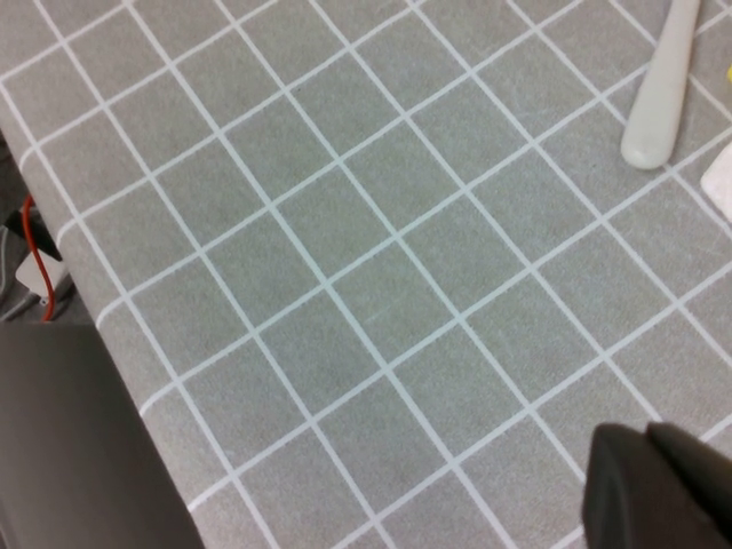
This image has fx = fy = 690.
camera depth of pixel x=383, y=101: 34 cm
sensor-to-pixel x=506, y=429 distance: 29 cm
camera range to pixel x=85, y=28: 36 cm
